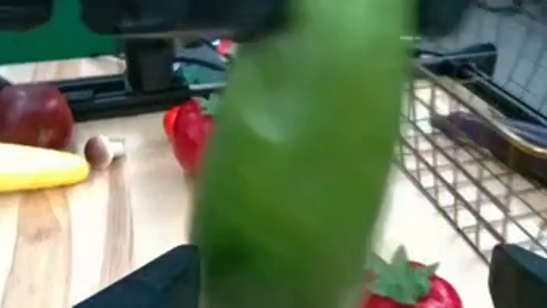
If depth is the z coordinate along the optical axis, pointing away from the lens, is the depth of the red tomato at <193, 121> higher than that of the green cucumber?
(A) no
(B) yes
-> B
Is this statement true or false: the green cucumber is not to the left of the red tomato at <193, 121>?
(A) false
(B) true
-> B
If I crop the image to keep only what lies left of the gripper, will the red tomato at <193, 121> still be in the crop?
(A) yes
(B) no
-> A
